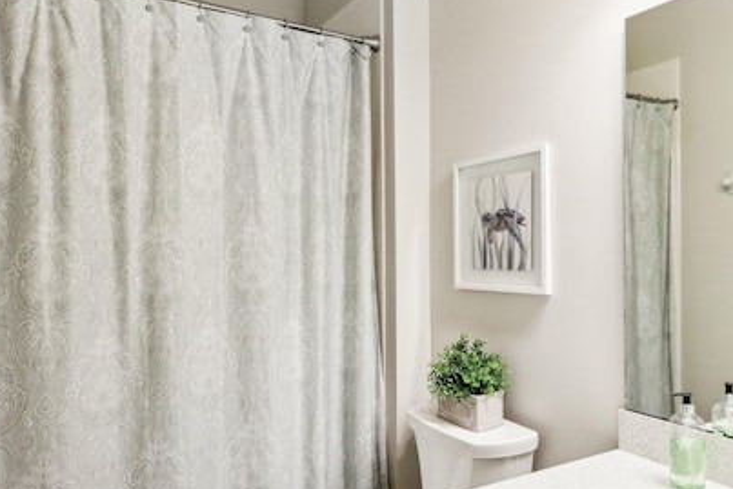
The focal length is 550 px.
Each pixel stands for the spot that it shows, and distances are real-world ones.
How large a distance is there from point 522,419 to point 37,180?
142cm

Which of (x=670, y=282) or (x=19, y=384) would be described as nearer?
(x=670, y=282)

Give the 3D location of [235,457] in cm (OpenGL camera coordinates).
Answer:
(-38, -62, -161)

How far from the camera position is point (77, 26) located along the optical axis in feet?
4.71

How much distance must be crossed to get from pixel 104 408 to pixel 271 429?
0.47 meters

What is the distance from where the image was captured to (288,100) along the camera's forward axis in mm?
1725

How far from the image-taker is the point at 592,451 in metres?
1.30

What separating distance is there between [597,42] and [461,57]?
52cm

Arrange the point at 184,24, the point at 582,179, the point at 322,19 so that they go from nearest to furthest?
the point at 582,179
the point at 184,24
the point at 322,19

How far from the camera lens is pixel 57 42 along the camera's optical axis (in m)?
1.43

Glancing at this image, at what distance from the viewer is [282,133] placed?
171 cm

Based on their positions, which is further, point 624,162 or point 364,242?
point 364,242

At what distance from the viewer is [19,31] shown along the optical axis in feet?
4.52

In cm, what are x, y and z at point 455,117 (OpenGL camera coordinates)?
(29, 41, -175)

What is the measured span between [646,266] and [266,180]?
107 cm

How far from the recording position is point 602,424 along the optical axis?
1276 millimetres

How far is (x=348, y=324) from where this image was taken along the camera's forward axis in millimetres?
1810

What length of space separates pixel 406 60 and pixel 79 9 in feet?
3.15

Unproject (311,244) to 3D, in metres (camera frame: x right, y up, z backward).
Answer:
(-0.17, 0.00, -1.75)

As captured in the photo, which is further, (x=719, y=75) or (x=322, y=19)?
(x=322, y=19)

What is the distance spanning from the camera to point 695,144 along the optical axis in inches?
42.5

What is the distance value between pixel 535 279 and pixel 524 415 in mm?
393

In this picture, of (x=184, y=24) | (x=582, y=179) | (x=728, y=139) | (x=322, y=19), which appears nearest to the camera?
(x=728, y=139)
